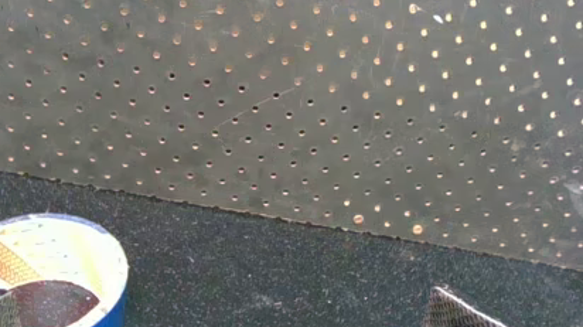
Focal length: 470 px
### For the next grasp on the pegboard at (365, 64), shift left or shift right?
Right.

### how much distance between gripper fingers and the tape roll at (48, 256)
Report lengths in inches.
7.4 inches.

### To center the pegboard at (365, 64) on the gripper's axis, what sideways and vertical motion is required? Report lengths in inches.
Right: 3.8 inches and down: 1.0 inches.

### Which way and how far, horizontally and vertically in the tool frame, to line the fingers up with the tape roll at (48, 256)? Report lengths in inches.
Left: 4.0 inches and down: 3.9 inches.

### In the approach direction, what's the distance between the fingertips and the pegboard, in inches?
9.8 inches.

